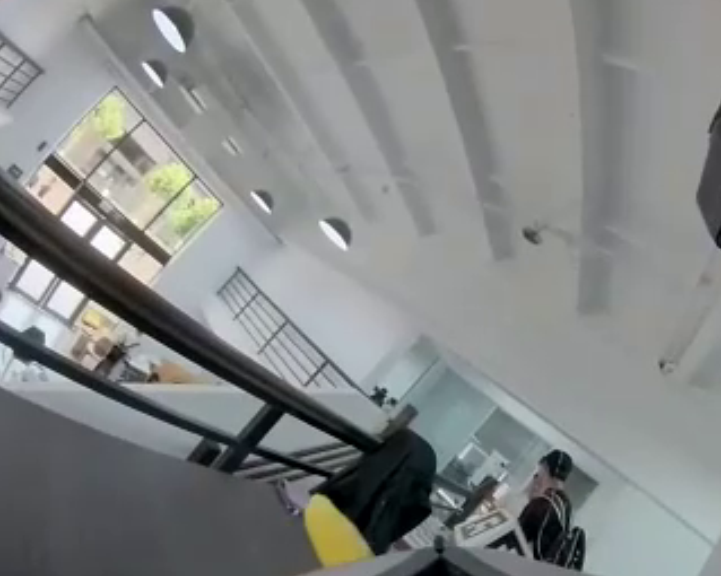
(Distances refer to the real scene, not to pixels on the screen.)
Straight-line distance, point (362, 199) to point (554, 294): 318 centimetres.
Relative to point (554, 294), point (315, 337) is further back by 165 centimetres.
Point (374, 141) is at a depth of 415 centimetres.
